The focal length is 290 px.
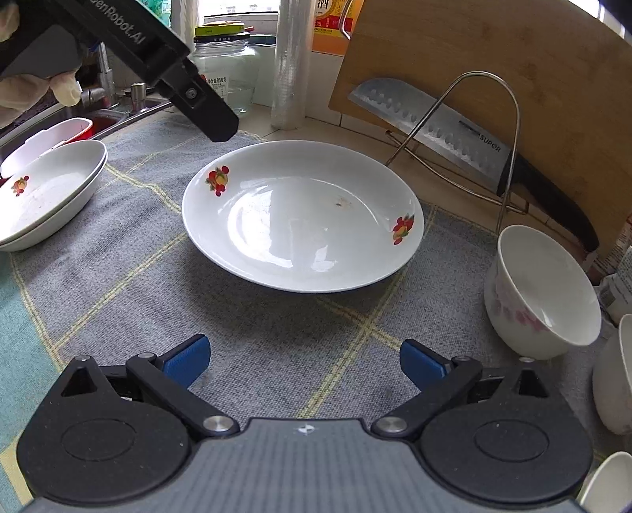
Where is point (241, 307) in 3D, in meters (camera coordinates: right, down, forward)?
(-0.041, 0.023, 0.182)

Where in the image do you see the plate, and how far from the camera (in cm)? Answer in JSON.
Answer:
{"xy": [301, 215], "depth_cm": 24.0}

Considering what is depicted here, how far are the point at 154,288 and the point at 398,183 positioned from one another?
211mm

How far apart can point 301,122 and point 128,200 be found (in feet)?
0.828

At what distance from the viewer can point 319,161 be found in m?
0.270

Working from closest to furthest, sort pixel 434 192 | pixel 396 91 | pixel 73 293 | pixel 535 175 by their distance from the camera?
pixel 73 293 < pixel 535 175 < pixel 396 91 < pixel 434 192

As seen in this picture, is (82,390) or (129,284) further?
(129,284)

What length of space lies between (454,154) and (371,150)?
129 mm

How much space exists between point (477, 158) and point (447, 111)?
0.174 feet

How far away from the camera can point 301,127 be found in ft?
1.242

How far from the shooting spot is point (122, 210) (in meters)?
0.223

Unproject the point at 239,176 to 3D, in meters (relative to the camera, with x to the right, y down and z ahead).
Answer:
(-0.060, -0.085, 0.252)

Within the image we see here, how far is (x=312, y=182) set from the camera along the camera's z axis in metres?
0.268

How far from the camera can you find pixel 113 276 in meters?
0.188

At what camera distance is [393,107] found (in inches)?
10.03

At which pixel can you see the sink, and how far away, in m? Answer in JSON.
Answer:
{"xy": [118, 115], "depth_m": 0.428}

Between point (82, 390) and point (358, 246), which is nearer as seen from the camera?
point (82, 390)

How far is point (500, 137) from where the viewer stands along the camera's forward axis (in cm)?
21.1

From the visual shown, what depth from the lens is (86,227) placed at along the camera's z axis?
0.707 feet
